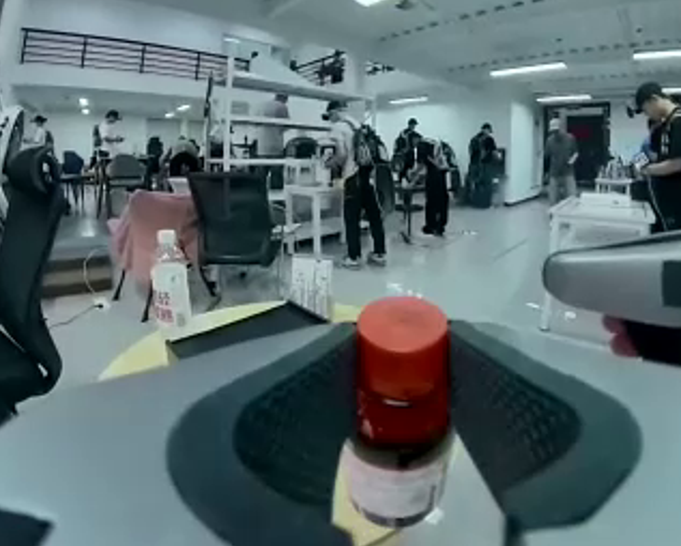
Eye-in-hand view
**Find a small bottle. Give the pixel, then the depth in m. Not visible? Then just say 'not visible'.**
column 400, row 424, 0.12 m

